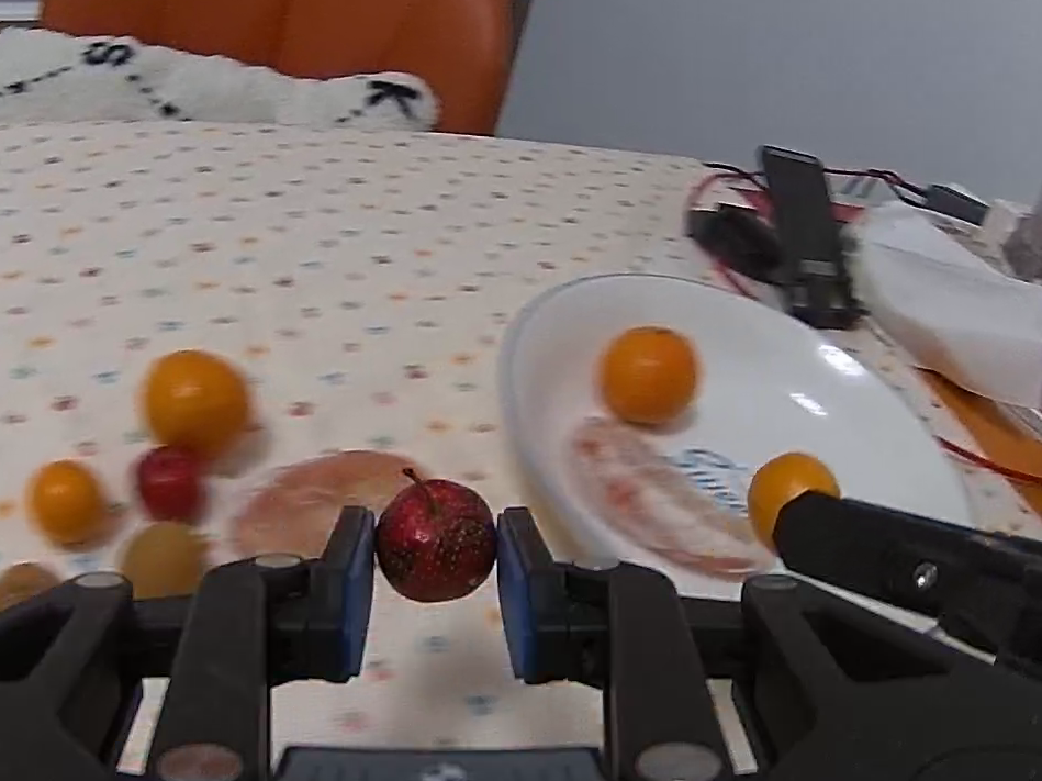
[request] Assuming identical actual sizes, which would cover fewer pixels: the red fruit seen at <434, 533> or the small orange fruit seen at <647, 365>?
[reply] the small orange fruit
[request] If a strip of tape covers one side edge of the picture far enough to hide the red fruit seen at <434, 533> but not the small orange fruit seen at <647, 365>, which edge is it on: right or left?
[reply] left
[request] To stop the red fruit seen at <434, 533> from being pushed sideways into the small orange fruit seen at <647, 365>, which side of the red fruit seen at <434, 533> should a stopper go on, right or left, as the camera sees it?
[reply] right
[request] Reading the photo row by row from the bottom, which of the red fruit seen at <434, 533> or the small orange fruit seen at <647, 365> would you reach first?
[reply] the red fruit
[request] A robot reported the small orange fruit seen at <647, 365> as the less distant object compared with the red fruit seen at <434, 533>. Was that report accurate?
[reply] no
